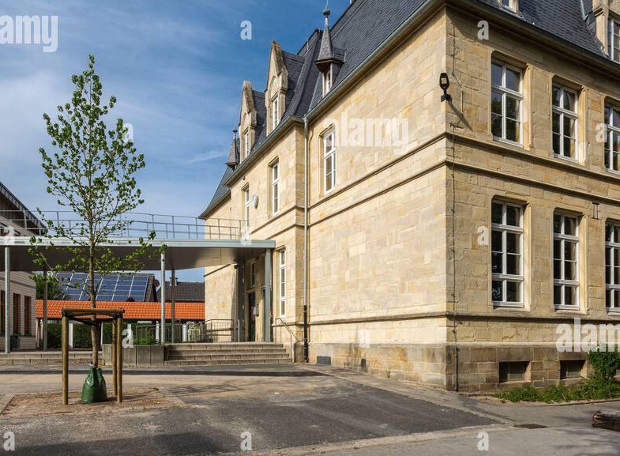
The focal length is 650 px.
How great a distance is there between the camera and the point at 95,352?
12.2m

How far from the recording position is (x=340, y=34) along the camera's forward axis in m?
23.4

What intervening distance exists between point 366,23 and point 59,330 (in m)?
30.4

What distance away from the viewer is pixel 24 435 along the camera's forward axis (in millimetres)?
8781

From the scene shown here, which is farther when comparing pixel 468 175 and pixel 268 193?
pixel 268 193

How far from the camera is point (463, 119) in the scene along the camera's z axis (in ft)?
47.1

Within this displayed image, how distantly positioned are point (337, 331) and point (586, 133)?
9189mm

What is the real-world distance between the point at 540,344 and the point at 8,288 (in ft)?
57.8

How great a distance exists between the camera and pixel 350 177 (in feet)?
62.5

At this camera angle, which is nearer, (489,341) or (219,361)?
(489,341)

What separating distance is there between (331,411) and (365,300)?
22.9ft

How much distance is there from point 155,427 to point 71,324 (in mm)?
33150

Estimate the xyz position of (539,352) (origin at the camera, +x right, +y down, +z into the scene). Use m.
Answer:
(5.47, 2.96, 15.29)

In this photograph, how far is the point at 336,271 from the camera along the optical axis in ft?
65.4

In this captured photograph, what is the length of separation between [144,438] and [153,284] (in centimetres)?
5886

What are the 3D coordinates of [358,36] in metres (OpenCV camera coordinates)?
(1.57, -6.21, 20.47)

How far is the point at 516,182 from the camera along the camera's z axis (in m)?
15.3

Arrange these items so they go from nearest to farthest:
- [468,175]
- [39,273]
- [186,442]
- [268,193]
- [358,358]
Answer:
[186,442], [468,175], [358,358], [268,193], [39,273]

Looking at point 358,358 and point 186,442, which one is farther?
point 358,358

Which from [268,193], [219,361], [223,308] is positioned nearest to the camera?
[219,361]

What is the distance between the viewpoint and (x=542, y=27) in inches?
629

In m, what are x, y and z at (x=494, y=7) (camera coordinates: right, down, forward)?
(4.32, -5.17, 14.50)

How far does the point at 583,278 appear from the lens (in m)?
16.5
